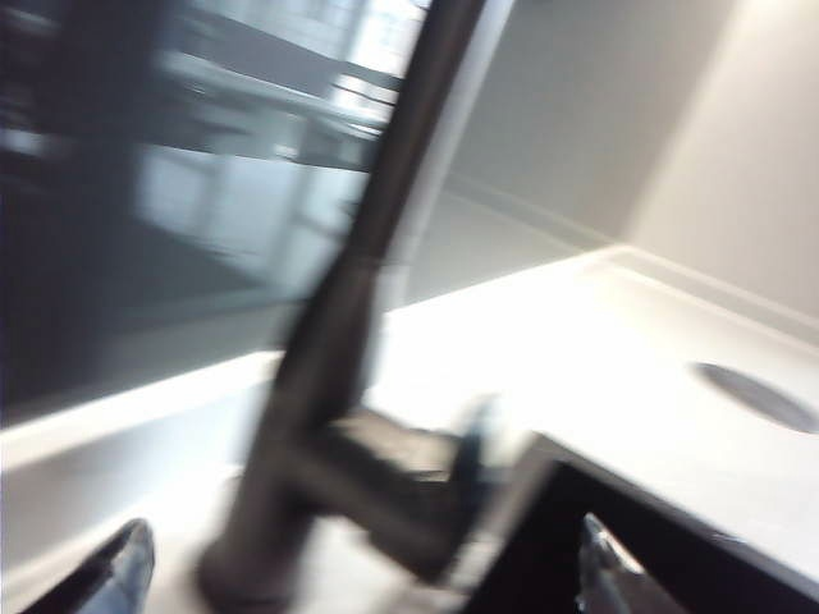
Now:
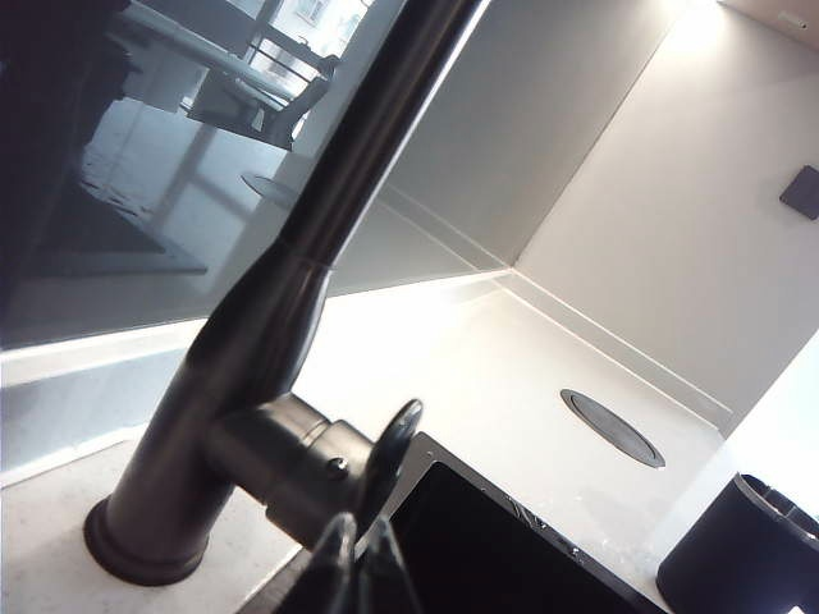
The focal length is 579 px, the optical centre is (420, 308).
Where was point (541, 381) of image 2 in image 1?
[672, 358]
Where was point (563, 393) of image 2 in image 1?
[699, 367]
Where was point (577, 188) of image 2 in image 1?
[677, 143]
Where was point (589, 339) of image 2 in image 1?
[720, 304]
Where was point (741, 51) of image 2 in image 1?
out of view
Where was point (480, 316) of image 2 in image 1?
[590, 299]
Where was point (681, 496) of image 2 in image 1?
out of view
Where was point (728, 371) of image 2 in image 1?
out of view
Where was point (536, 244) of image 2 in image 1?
[641, 213]
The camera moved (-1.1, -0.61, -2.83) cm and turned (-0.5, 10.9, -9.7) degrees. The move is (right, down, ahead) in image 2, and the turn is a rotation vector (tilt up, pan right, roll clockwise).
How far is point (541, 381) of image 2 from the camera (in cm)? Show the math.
Same point in image 1: (672, 358)
Lens distortion: small
Corrected for the turn = (672, 358) rotated by (0.5, -10.9, 9.7) degrees = (539, 380)
Disparity in x = 539 - 541 = -2 px, too small to triangulate
Depth ≈ 83.7 cm
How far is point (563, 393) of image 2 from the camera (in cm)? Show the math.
Same point in image 1: (699, 367)
Lens distortion: small
Corrected for the turn = (699, 367) rotated by (0.5, -10.9, 9.7) degrees = (561, 392)
Disparity in x = 561 - 563 = -2 px, too small to triangulate
Depth ≈ 84.5 cm
